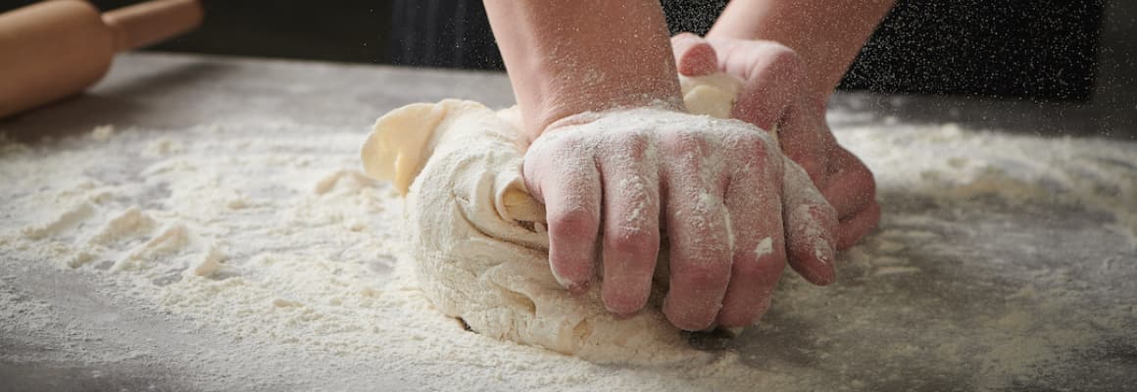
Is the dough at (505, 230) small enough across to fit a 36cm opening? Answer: yes
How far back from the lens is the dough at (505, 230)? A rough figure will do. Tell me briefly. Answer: The range from the camera to the dough at (505, 230) is 24in.
